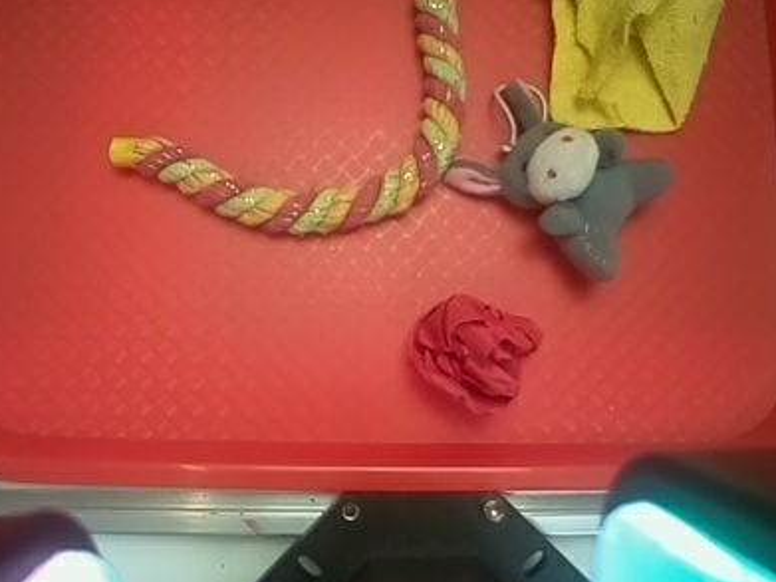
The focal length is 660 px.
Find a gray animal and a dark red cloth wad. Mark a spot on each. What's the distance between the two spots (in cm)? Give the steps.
Gray animal: at (578, 183), depth ≈ 25.5 cm
Dark red cloth wad: at (475, 348), depth ≈ 24.7 cm
Difference across the image ≈ 7.7 cm
Depth difference = 25.5 − 24.7 = 0.8 cm
Distance = √(difference across the image² + depth difference²) = √(7.7² + 0.8²) = 7.7 cm
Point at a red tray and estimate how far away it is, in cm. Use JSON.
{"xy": [161, 374], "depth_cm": 28.6}
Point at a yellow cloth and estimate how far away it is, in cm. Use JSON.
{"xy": [624, 18], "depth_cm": 25.7}
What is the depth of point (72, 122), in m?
0.292
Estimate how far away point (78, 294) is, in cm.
28.7
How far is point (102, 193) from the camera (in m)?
0.290
